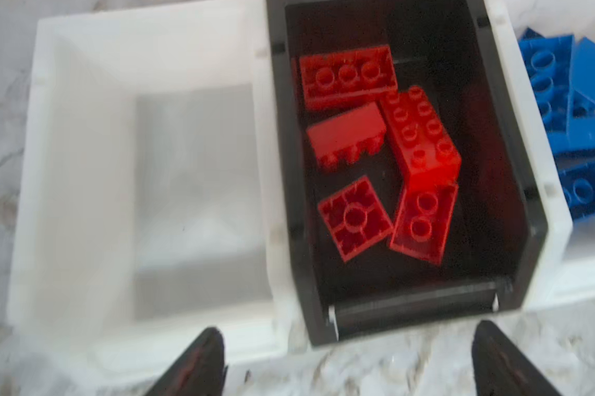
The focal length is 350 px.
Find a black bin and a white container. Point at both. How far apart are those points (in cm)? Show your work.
Black bin: at (421, 14), depth ≈ 22.0 cm
White container: at (150, 249), depth ≈ 23.1 cm
Gap in the image plane ≈ 22.6 cm
Depth gap = 23.1 - 22.0 = 1.1 cm
Distance = sqrt(gap in the image plane^2 + depth gap^2) = sqrt(22.6^2 + 1.1^2) = 22.6 cm
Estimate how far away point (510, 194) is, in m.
0.176
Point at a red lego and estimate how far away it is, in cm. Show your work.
Position in the image: (355, 216)
Edges: (330, 232), (380, 204)
Apparent size = sqrt((380 - 330)^2 + (232 - 204)^2) = 57 px
Real size ≈ 3.2 cm
Distance = focal length * real size / apparent size = 350 * 3.2 / 57 = 19.6 cm
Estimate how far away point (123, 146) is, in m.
0.235
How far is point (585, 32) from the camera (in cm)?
26.1
